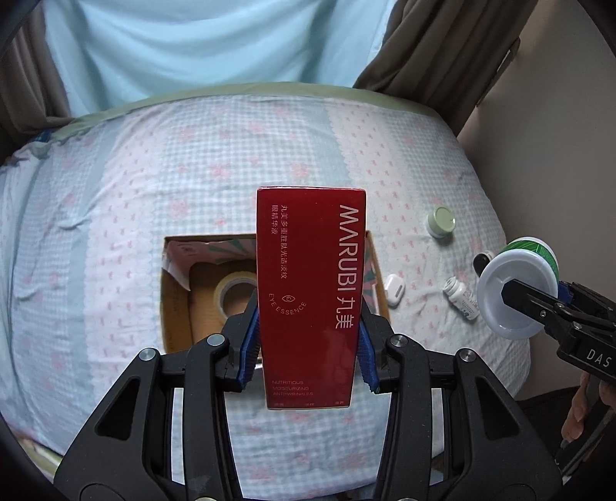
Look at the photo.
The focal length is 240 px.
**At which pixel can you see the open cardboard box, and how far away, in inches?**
(x=173, y=293), 11.5 inches

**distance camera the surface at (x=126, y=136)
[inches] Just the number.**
17.4

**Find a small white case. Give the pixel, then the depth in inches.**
(x=395, y=285), 16.4 inches

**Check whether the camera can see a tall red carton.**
yes

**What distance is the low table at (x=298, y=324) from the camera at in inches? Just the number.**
not in the image

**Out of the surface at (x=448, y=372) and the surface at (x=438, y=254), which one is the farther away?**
surface at (x=438, y=254)

